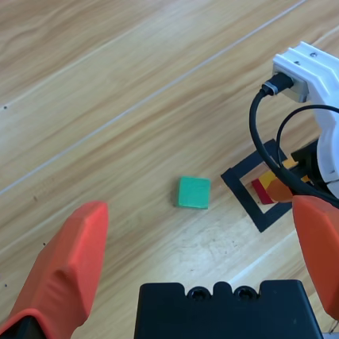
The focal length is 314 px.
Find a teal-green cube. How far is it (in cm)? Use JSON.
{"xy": [192, 193], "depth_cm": 40.9}
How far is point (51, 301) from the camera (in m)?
0.086
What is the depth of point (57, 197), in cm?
42.8
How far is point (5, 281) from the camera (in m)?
0.409
